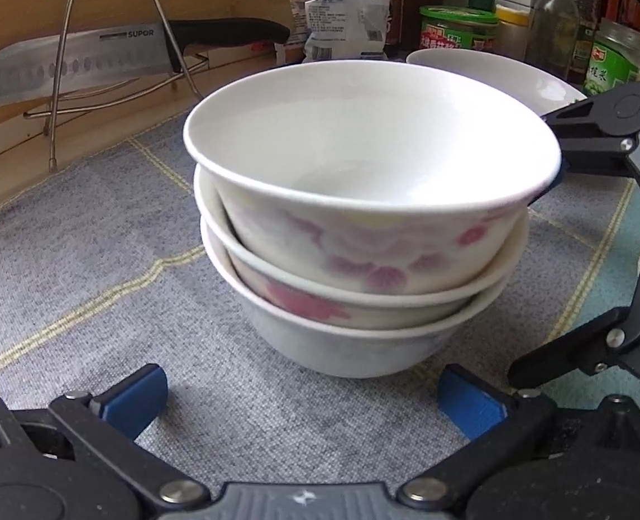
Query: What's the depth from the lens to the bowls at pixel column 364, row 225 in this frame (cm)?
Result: 8.1 cm
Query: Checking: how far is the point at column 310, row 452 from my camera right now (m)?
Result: 0.128 m
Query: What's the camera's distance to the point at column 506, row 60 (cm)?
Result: 36.0 cm
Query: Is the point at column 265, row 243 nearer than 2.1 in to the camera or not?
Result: No
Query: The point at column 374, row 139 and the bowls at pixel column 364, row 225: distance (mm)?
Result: 96 mm
